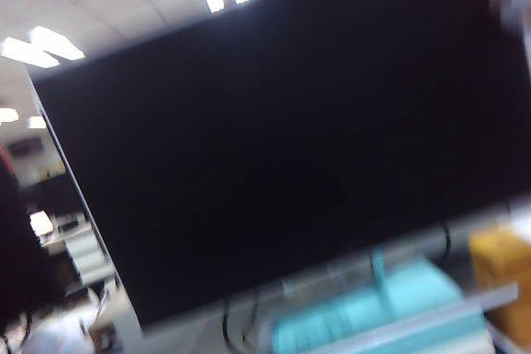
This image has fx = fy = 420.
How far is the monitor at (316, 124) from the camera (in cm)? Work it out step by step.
True size ~ 51.7 cm
Endpoints: (87, 203), (524, 53)
Size in the image = sqrt((524 - 87)**2 + (203 - 53)**2) = 462 px
Distance from the camera = focal length * true size / size in the image = 420 * 51.7 / 462 = 47.0 cm
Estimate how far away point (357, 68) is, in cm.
45.8
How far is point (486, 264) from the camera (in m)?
0.540
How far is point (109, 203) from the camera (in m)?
0.477
